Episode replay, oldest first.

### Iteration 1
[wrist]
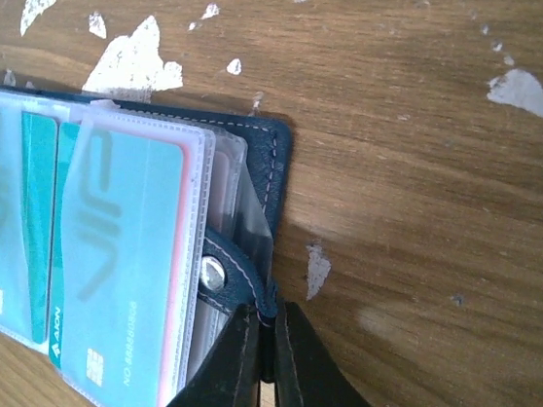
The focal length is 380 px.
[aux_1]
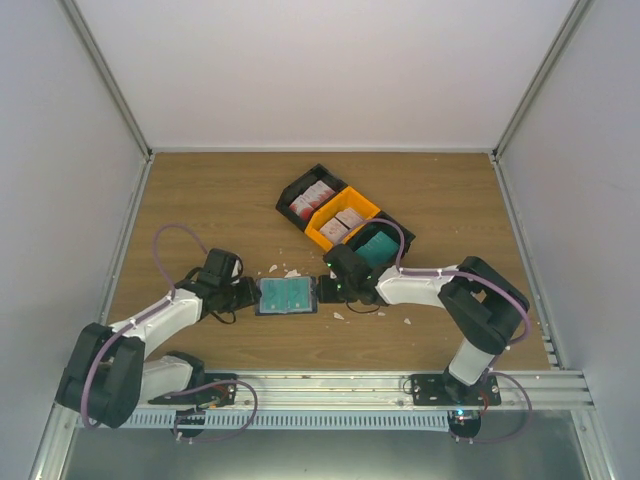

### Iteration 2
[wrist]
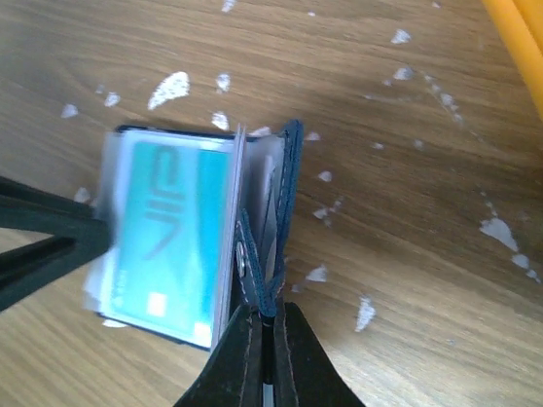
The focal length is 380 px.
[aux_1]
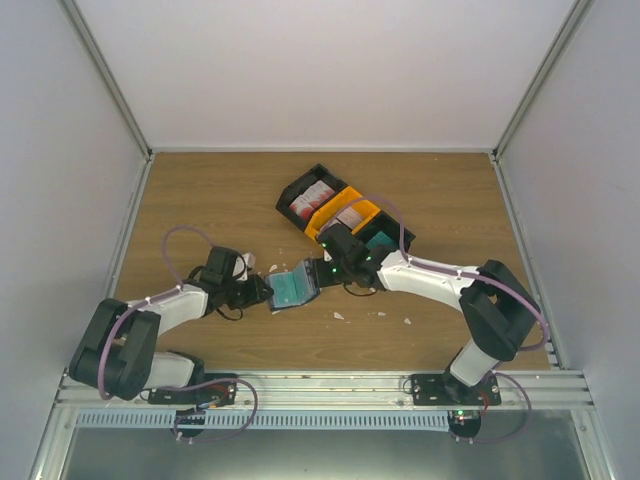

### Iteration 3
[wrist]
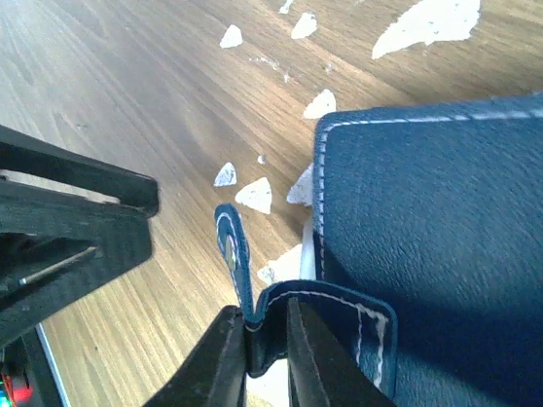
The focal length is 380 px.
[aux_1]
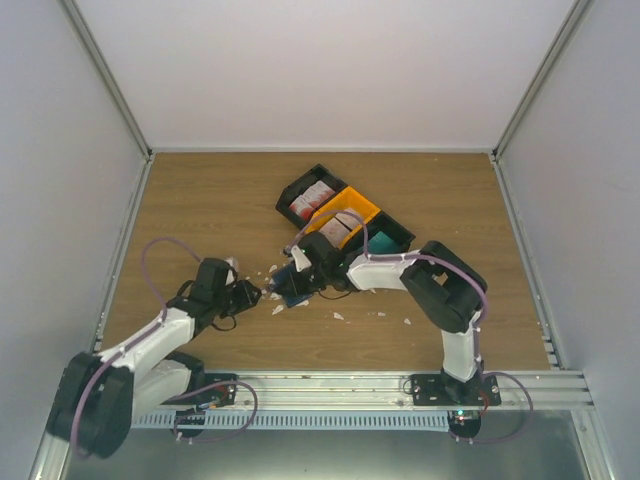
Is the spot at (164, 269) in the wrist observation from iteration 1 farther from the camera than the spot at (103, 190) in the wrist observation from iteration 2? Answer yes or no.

no

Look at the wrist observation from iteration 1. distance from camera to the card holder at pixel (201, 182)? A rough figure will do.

94 millimetres

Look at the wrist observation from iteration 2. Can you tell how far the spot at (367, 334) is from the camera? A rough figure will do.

156 millimetres

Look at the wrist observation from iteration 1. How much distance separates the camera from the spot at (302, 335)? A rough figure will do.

75 millimetres

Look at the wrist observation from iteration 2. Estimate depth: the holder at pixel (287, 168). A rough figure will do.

130 millimetres

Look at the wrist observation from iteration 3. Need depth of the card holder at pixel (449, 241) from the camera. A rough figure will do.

83 millimetres

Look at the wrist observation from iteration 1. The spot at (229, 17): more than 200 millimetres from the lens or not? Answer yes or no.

no

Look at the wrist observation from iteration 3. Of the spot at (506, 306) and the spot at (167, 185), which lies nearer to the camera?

the spot at (506, 306)

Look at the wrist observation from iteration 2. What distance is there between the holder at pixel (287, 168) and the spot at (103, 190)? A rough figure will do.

121 millimetres

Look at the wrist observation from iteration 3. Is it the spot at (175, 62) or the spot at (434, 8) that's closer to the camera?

the spot at (434, 8)

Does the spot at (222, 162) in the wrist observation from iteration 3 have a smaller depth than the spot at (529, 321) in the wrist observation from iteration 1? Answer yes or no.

no

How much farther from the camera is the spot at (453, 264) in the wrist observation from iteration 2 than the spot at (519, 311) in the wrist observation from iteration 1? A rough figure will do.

65 millimetres

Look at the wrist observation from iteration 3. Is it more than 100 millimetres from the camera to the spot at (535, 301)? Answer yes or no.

no

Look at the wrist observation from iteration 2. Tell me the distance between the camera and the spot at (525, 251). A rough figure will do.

135 millimetres

